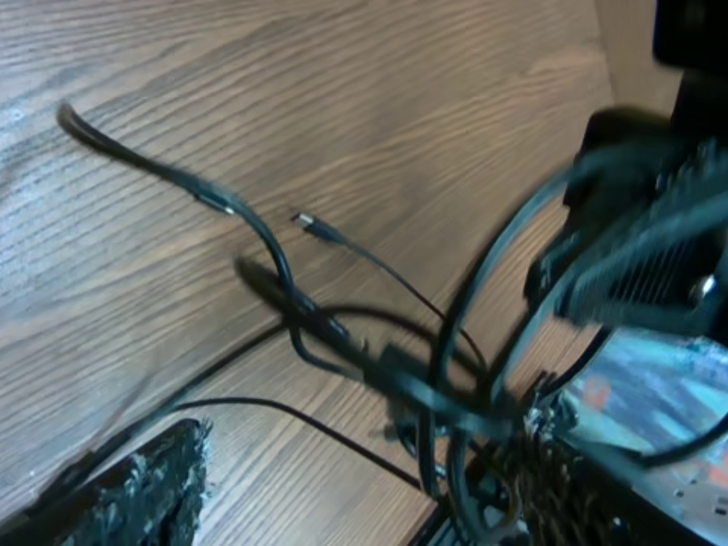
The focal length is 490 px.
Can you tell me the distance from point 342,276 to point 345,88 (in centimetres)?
16.8

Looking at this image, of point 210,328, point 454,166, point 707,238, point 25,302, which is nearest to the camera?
point 707,238

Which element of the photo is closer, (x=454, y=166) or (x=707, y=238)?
(x=707, y=238)

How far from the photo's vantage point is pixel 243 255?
376 millimetres

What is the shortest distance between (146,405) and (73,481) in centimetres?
5.8

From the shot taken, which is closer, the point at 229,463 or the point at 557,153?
the point at 229,463

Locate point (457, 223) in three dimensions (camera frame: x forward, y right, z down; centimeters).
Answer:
(54.4, 10.3, -5.4)

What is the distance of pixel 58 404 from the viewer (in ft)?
0.969

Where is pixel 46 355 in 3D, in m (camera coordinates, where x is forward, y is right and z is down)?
(0.292, -0.188, 0.049)

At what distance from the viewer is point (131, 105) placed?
0.323 metres

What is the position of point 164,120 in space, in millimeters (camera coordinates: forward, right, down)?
(337, -136, -104)

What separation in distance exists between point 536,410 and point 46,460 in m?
0.523

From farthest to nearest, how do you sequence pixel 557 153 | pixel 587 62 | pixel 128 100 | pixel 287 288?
pixel 587 62 → pixel 557 153 → pixel 287 288 → pixel 128 100

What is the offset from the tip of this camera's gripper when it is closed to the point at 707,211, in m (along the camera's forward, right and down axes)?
(0.053, 0.105, -0.053)

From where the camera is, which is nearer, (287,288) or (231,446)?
(231,446)

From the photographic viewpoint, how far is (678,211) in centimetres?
14.8

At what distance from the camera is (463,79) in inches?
21.74

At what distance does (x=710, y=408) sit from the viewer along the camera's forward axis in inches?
39.34

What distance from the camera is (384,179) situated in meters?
0.472

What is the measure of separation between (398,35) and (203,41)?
209 millimetres

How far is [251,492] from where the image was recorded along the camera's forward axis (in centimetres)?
37.9

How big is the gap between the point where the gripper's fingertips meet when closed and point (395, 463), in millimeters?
415

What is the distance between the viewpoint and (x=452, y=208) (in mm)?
540

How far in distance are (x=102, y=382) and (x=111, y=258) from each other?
79mm

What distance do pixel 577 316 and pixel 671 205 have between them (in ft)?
0.148

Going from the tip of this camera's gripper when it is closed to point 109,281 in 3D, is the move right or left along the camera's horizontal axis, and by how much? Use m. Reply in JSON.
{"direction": "left", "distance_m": 0.162}

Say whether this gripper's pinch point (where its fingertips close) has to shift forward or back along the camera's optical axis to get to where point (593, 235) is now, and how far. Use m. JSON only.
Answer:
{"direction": "forward", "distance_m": 0.057}
